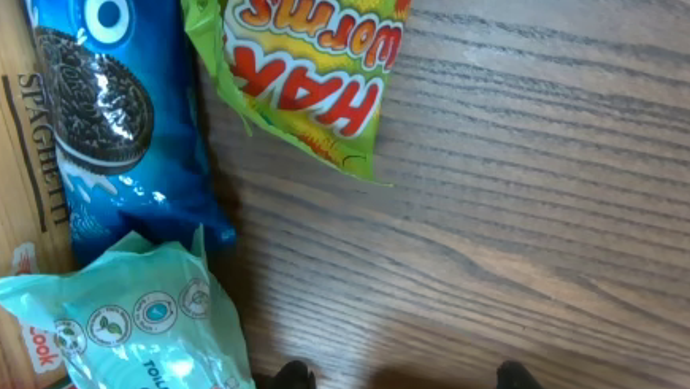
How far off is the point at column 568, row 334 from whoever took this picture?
Around 23.4 centimeters.
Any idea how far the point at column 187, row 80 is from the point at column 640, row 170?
Around 18.6 centimeters.
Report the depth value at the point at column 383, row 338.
Around 23.7 centimeters.
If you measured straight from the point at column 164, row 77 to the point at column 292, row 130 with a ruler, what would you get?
Around 4.5 centimeters.
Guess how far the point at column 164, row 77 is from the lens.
Around 17.8 centimeters.
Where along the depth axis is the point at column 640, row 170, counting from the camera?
Around 21.0 centimeters.
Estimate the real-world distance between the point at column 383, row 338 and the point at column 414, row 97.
Around 11.0 centimeters.
